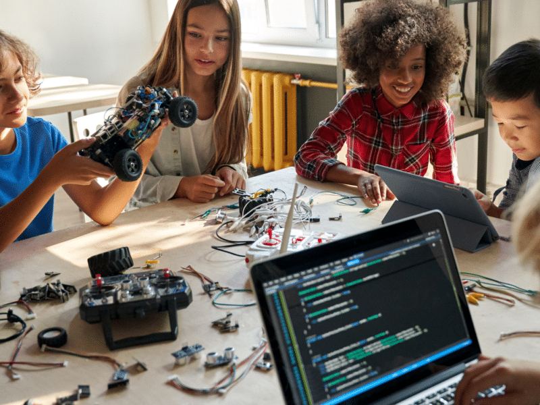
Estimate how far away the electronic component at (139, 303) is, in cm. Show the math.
Edge pixels: (79, 313), (192, 299)
Physical size ≈ 18.6 cm
Size in pixels = √((192 − 79)² + (313 − 299)²) = 114 px
Focal length ≈ 530 px
Depth = focal length × physical size / size in pixels = 530 × 18.6 / 114 = 86.5 cm
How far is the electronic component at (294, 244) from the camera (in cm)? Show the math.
Edge pixels: (246, 262), (339, 233)
Physical size ≈ 20.1 cm
Size in pixels = √((339 − 246)² + (262 − 233)²) = 97 px
Depth = focal length × physical size / size in pixels = 530 × 20.1 / 97 = 109.8 cm
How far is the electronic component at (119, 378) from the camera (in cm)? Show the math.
Edge pixels: (108, 382), (128, 382)
Physical size ≈ 2.8 cm
Size in pixels = 128 − 108 = 20 px
Depth = focal length × physical size / size in pixels = 530 × 2.8 / 20 = 74.2 cm
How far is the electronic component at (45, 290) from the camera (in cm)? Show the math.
Edge pixels: (23, 290), (76, 291)
Physical size ≈ 10.1 cm
Size in pixels = √((76 − 23)² + (291 − 290)²) = 53 px
Depth = focal length × physical size / size in pixels = 530 × 10.1 / 53 = 101.0 cm
